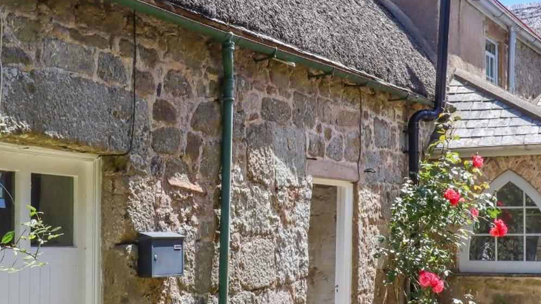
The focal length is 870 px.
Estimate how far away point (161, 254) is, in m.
5.297
